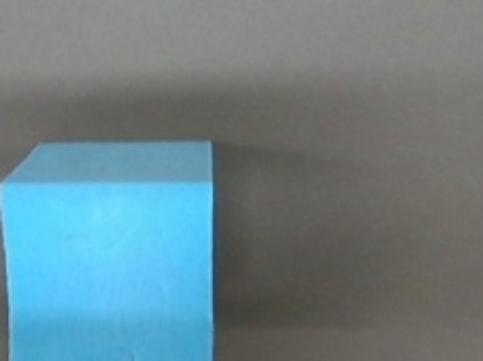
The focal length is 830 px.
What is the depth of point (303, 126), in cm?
29.2
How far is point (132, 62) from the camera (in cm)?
28.6
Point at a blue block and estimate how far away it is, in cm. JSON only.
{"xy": [107, 224], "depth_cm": 23.4}
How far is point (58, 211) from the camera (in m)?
0.234
